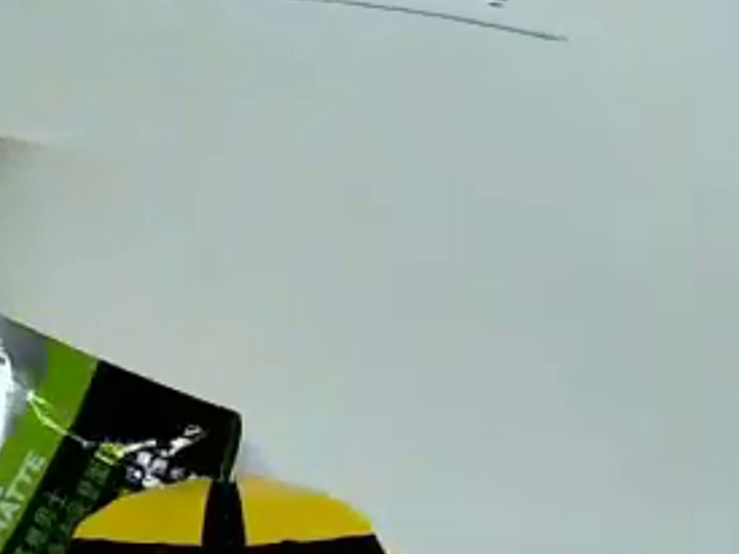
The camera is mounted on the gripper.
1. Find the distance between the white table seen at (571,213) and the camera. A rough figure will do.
Roughly 197 mm
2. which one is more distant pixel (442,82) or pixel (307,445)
Pixel (442,82)
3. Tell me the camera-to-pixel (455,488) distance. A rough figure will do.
Roughly 142 mm
